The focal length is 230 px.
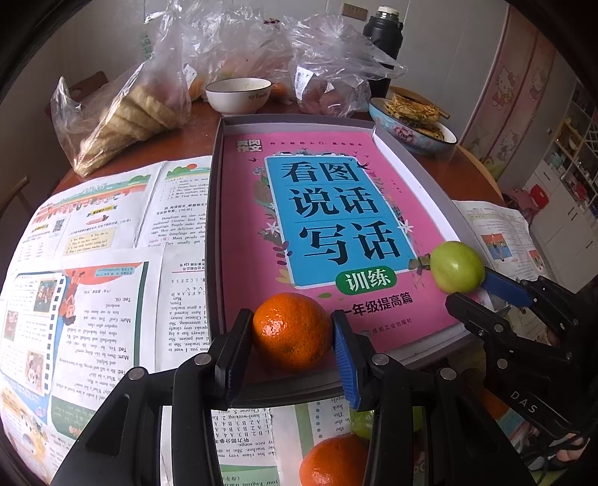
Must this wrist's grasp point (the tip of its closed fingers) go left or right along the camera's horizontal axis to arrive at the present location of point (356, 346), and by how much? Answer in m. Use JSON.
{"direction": "right", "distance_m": 0.026}

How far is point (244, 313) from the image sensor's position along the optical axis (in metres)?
0.11

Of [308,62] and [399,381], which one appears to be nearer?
[399,381]

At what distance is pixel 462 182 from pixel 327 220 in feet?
1.04

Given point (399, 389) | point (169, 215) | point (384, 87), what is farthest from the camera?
point (384, 87)

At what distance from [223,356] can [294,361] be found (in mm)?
35

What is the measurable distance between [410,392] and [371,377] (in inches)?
0.68

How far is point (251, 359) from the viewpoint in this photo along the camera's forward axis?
12.5 cm

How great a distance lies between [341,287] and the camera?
0.528 feet

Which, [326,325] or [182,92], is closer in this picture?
[326,325]

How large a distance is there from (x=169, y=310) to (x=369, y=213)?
0.624ft

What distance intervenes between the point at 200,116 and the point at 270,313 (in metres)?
0.40

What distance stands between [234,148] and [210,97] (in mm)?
145

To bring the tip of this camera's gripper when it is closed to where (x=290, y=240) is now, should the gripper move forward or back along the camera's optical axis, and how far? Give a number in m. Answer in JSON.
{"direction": "forward", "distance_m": 0.050}

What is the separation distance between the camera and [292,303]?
10.6 cm

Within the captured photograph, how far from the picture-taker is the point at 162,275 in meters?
0.16

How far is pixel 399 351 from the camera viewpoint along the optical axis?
136 mm

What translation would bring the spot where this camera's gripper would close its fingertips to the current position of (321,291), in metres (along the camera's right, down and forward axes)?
(0.019, -0.010, 0.027)

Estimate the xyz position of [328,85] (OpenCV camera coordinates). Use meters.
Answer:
(0.057, -0.285, 0.305)

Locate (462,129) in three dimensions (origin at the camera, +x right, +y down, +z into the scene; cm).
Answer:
(117.2, -88.0, 111.4)

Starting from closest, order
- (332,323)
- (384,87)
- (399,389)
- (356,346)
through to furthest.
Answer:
(399,389)
(356,346)
(332,323)
(384,87)

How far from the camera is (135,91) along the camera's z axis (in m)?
0.22

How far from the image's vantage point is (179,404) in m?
0.05

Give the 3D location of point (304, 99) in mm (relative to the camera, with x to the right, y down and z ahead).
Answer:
(18, -272, 335)

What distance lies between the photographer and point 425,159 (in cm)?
33.1

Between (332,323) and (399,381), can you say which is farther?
(332,323)

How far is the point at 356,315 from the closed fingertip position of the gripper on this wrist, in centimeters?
4.6
